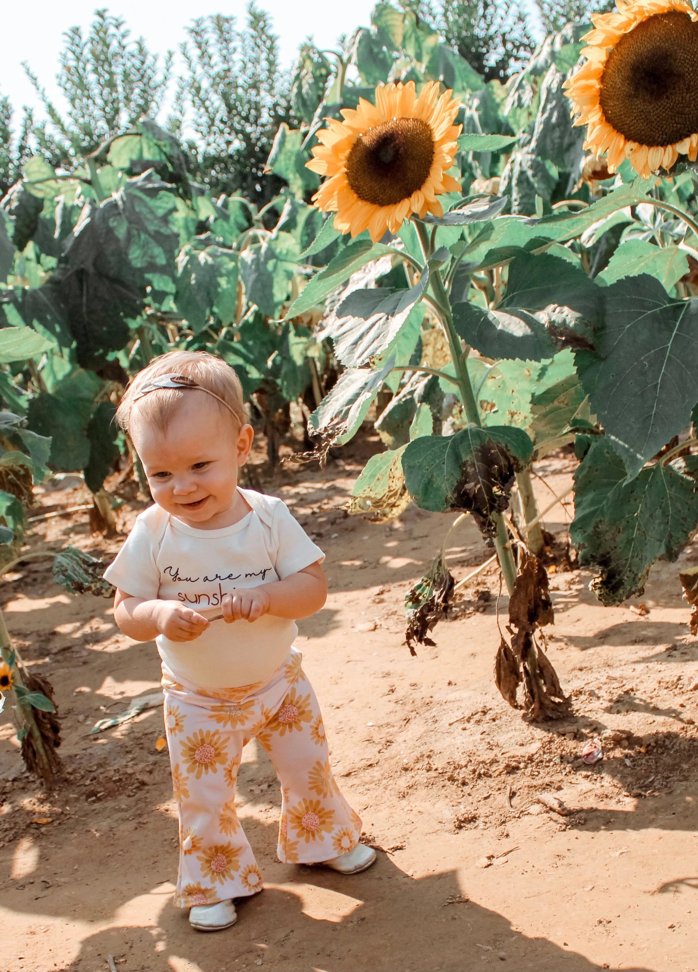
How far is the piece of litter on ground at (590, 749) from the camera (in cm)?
236.9
